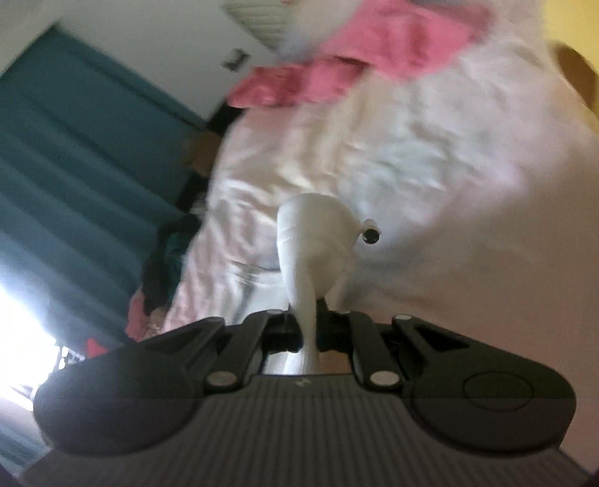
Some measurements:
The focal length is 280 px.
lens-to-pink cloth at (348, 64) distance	0.523 meters
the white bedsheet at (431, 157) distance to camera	0.307 meters
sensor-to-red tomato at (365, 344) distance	no red tomato visible
